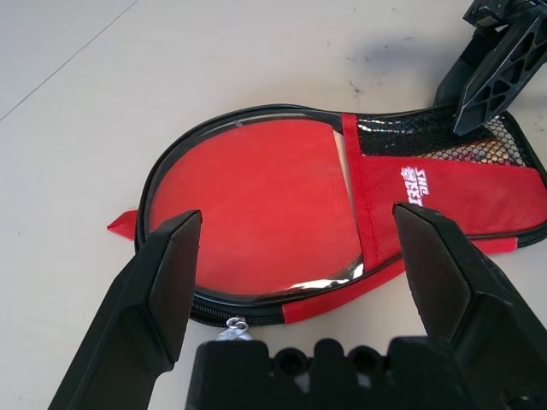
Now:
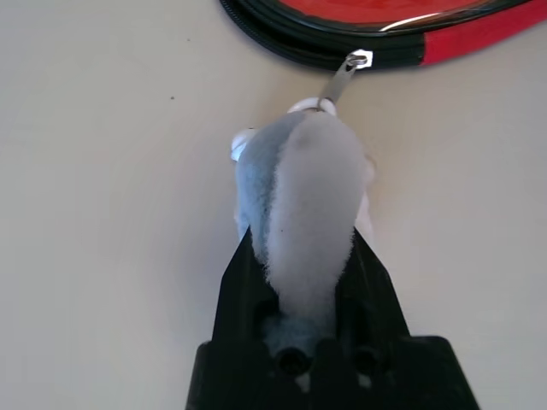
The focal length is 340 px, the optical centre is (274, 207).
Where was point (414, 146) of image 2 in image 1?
hidden
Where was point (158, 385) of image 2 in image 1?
out of view
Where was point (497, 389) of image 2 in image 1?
out of view
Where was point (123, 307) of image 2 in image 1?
out of view
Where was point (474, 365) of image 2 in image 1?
out of view
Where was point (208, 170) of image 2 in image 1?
hidden
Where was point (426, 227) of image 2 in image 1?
out of view
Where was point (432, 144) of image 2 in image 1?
hidden
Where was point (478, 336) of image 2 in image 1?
out of view
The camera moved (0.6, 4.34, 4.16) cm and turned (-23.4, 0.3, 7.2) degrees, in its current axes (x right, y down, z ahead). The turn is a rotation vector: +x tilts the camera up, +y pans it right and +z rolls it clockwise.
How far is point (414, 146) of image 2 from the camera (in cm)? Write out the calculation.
In image 1: hidden, so can't triangulate
Depth by eye ≈ 17.4 cm
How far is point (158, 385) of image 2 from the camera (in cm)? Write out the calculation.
In image 1: out of view, so can't triangulate
Depth by eye ≈ 17.2 cm
